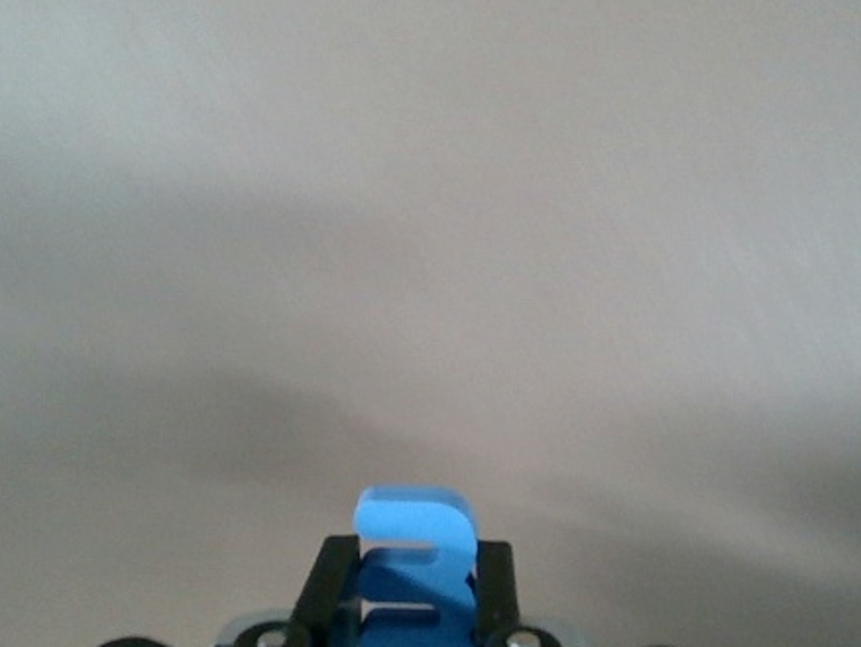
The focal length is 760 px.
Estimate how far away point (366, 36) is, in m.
0.240
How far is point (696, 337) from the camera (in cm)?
24.3
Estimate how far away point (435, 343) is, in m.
0.247
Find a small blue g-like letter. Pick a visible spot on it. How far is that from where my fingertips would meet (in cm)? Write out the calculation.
Where the fingertips would meet: at (416, 607), depth ≈ 16.4 cm
Small blue g-like letter: at (421, 626), depth ≈ 15.0 cm
Forward = object depth - fingertip depth = 15.0 - 16.4 = -1.4 cm
Right of the fingertips ≈ 0.2 cm
Down from the fingertips ≈ -0.2 cm
Distance = √(forward² + right² + down²) = √((-1.4)² + 0.2² + (-0.2)²) = 1.4 cm
